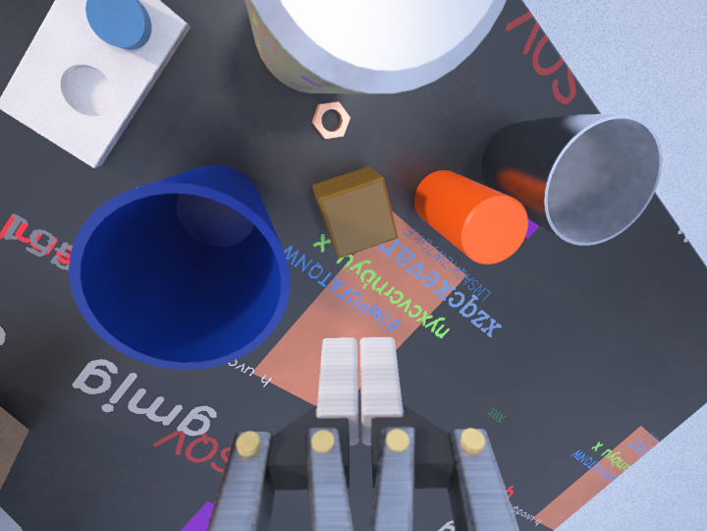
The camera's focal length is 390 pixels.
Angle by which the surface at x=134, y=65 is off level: 0 degrees
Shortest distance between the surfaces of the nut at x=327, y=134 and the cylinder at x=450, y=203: 53 millimeters
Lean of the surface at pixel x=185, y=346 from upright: 6 degrees
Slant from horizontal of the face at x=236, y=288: 84 degrees
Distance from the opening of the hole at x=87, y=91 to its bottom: 6 millimeters
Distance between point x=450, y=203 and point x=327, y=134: 70 millimeters
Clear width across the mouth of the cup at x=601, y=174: 53 millimeters
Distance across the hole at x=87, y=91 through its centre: 21 millimeters
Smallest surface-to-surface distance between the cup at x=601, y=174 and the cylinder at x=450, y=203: 5 millimeters
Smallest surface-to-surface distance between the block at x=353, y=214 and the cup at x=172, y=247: 25 millimeters
